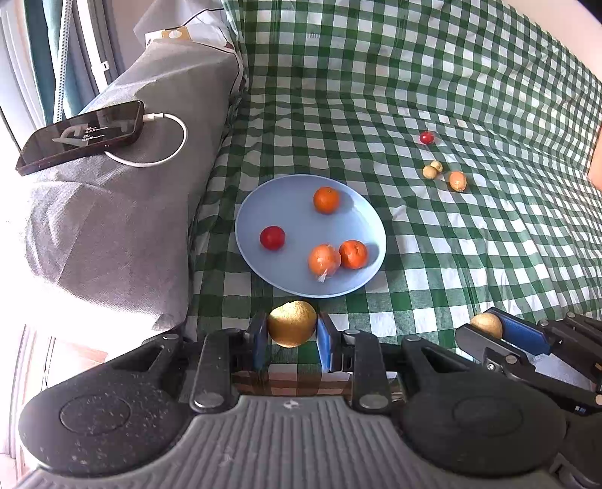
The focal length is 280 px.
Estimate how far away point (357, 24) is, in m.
0.482
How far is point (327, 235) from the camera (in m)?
0.375
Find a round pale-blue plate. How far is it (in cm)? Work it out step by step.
Location: (283, 201)
Edge pixels: (235, 222), (385, 250)
Apparent size = √((385 - 235)² + (250 - 222)²) = 153 px
True size ≈ 19.6 cm
Depth = focal length · true size / apparent size = 280 · 19.6 / 153 = 35.9 cm
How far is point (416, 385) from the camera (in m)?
0.066
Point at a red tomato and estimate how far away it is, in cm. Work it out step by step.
Location: (272, 236)
Edge pixels: (260, 238), (285, 238)
Apparent size = 285 - 260 = 25 px
True size ≈ 3.1 cm
Depth = focal length · true size / apparent size = 280 · 3.1 / 25 = 34.7 cm
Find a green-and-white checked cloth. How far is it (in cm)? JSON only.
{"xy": [348, 80], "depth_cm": 58.6}
